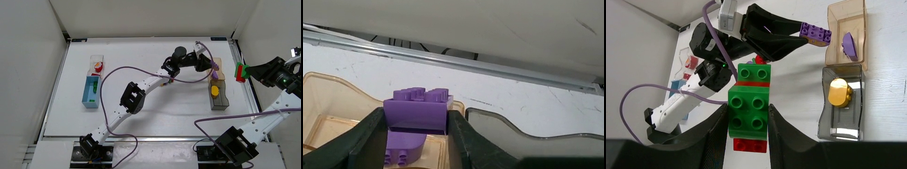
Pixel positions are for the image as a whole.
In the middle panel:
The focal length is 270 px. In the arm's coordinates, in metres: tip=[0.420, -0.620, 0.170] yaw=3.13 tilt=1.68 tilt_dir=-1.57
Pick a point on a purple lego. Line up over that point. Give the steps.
Purple lego: pixel (416, 110)
Where the gripper would land: (417, 115)
Error right in the image ≈ -0.002 m
Error up in the image ≈ -0.007 m
Image right, in the arm's axes = (cos(yaw), sin(yaw)) = (cos(3.13), sin(3.13)) = (-1.000, 0.012)
Image up, in the arm's axes = (-sin(yaw), cos(yaw)) = (-0.012, -1.000)
Move = error right * image right + error up * image up = -0.002 * (-1.000, 0.012) + (-0.007) * (-0.012, -1.000) = (0.002, 0.007) m
New position = tip + move = (0.420, -0.620) + (0.002, 0.007) = (0.422, -0.613) m
Length of the move = sqrt(0.002^2 + 0.007^2) = 0.007 m
Lined up before moving (within 0.02 m)? 0.007 < 0.02, so yes
